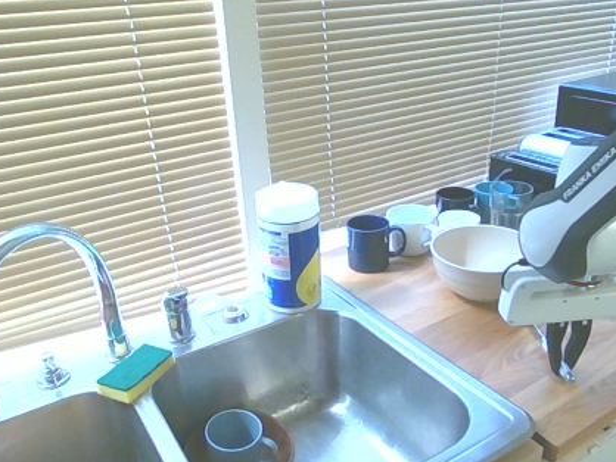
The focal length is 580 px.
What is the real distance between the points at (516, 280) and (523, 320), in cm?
6.3
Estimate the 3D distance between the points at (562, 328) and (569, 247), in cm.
25.9
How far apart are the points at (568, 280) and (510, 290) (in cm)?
15.0
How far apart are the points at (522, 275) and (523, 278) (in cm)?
0.5
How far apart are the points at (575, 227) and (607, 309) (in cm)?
27.6
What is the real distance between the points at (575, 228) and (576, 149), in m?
0.154
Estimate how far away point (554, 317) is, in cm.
78.9
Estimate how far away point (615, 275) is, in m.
0.746
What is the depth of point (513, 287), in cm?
76.7
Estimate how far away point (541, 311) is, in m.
0.784
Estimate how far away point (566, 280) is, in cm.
62.1
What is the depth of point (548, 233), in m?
0.610
